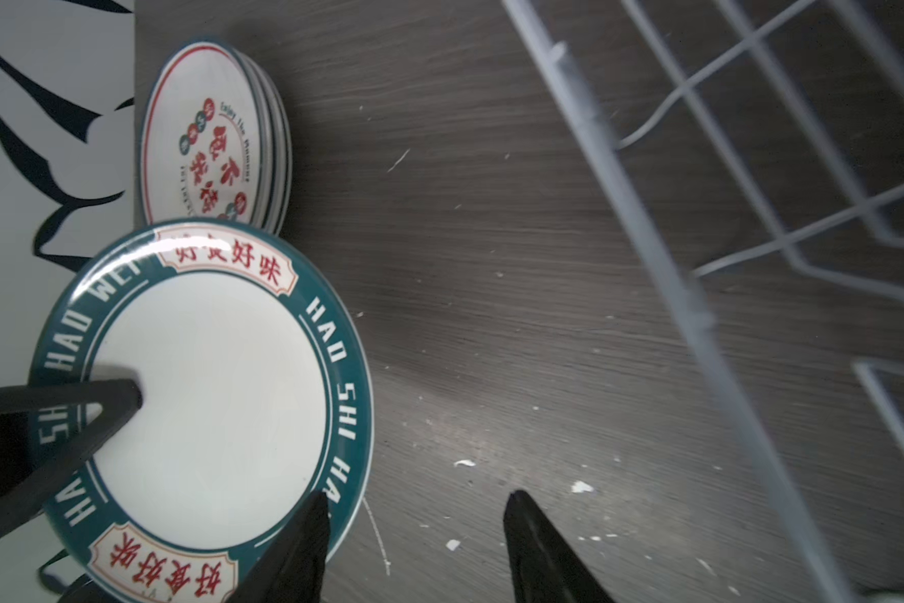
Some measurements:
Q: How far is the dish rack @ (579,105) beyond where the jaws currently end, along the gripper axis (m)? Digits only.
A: 0.164
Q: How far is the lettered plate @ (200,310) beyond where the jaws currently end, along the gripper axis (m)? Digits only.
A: 0.096
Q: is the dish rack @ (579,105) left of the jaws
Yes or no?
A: No.
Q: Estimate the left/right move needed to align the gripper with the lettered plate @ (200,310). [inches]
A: left 4.6
